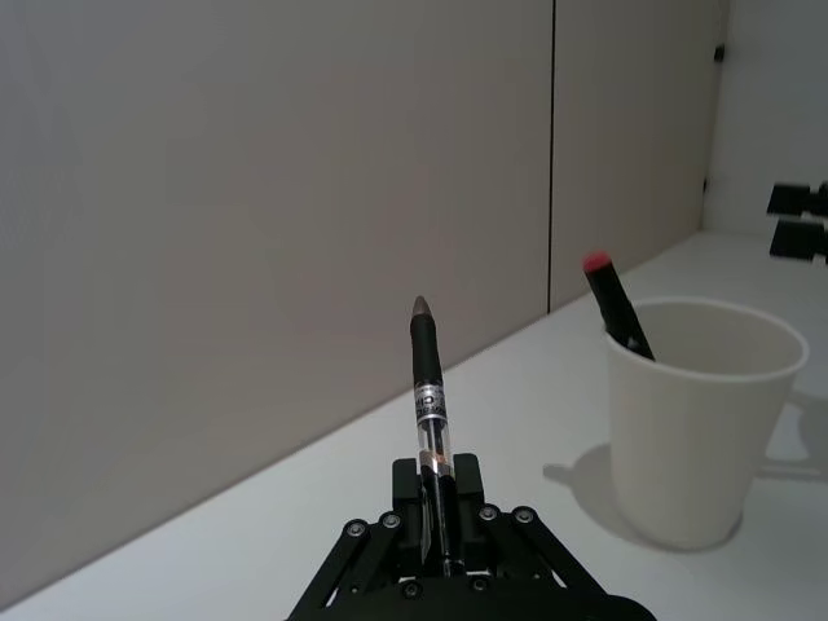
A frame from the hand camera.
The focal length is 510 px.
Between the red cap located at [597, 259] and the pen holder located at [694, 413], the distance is 80 millimeters.
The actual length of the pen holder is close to 131 millimeters.
